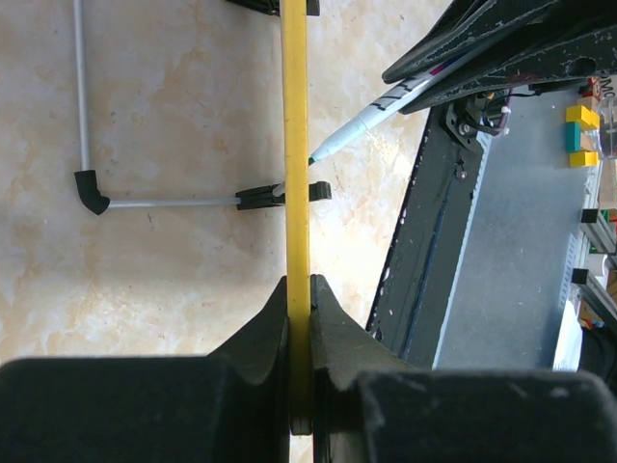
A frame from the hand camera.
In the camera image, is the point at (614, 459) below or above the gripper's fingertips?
below

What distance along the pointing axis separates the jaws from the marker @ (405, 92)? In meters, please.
about 0.092 m

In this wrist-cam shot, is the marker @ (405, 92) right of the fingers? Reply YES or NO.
YES

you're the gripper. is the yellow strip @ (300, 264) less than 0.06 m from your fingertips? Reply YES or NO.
YES

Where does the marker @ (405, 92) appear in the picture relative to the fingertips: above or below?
above

